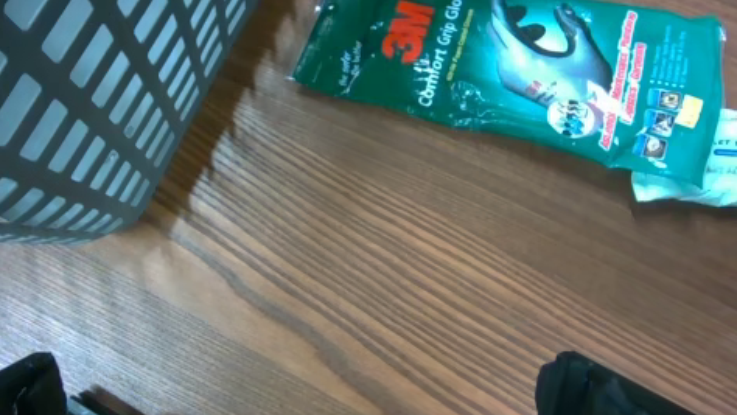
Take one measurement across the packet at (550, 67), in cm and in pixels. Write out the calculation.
True size ≈ 29.7 cm
Edge pixels: (319, 16), (720, 105)
Size in pixels = sqrt((720 - 319)^2 + (105 - 16)^2) = 411 px
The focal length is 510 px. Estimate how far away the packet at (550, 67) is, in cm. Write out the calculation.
Depth = focal length * true size / size in pixels = 510 * 29.7 / 411 = 36.9 cm
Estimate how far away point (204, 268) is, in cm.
37.6
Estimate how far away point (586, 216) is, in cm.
37.5
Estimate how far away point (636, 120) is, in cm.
35.4
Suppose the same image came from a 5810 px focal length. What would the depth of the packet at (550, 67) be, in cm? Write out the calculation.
Depth = focal length * true size / size in pixels = 5810 * 29.7 / 411 = 419.8 cm
